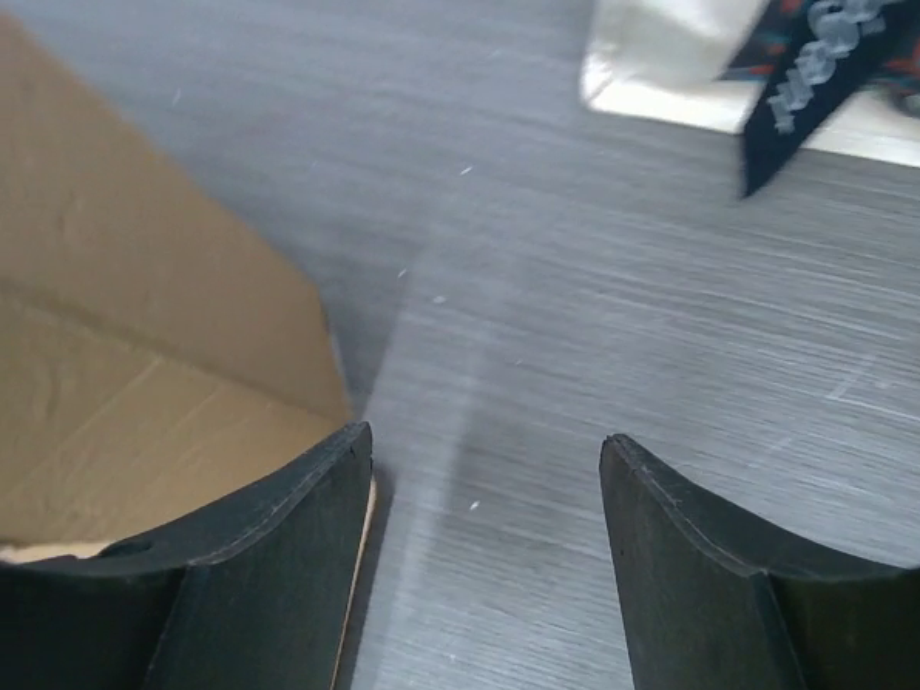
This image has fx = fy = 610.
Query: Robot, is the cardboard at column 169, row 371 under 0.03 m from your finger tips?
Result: No.
